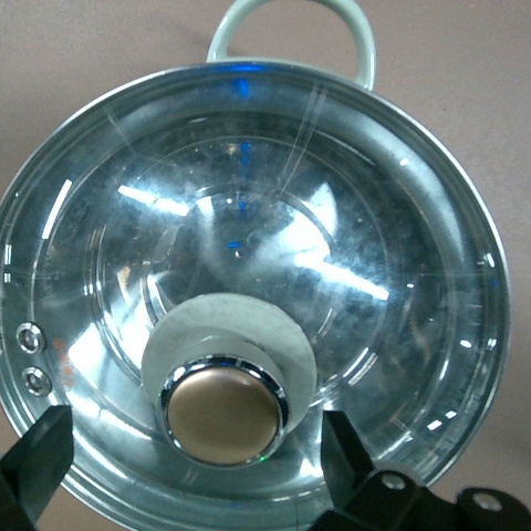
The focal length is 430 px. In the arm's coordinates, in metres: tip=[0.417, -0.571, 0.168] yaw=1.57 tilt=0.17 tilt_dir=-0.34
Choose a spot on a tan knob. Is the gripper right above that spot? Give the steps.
Tan knob: pixel (224, 410)
Where the gripper would land: (223, 296)
Gap right in the image ≈ 0.012 m
Gap up in the image ≈ 0.026 m (measured in the arm's xy plane; from this camera angle, the point appears below the landing spot)
Image right, in the arm's axes = (cos(yaw), sin(yaw)) = (cos(1.57), sin(1.57)) = (0.001, 1.000)
Image up, in the arm's axes = (-sin(yaw), cos(yaw)) = (-1.000, 0.001)
Move = gap right × image right + gap up × image up = 0.012 × (0.001, 1.000) + 0.026 × (-1.000, 0.001) = (-0.026, 0.012) m
Goal = tip + move = (0.417, -0.571) + (-0.026, 0.012) = (0.391, -0.559) m
Length of the move = √((-0.026)² + 0.012²) = 0.029 m
Lined up (within 0.02 m)? 0.029 ≥ 0.02, so no
